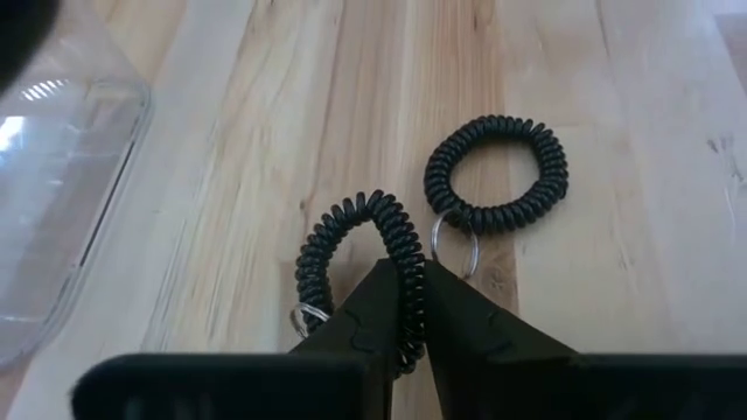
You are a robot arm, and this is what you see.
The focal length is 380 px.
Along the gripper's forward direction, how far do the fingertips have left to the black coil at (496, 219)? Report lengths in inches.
1 in from the fingertips.

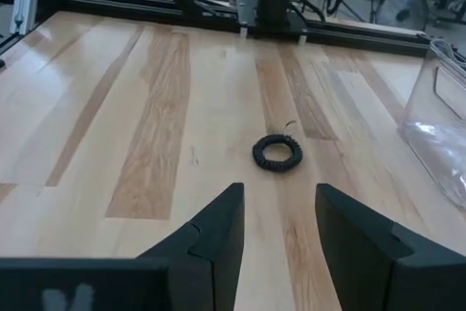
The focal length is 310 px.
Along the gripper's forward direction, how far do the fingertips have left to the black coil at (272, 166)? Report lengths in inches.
7 in from the fingertips.

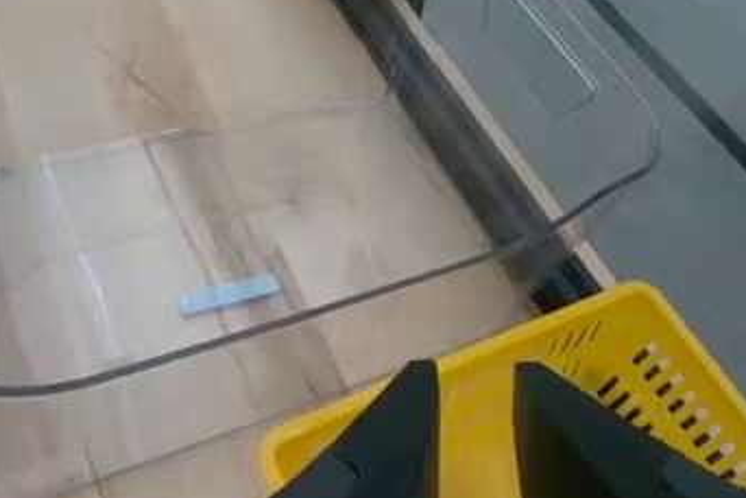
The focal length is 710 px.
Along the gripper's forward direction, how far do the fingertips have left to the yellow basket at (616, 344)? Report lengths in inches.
6 in from the fingertips.

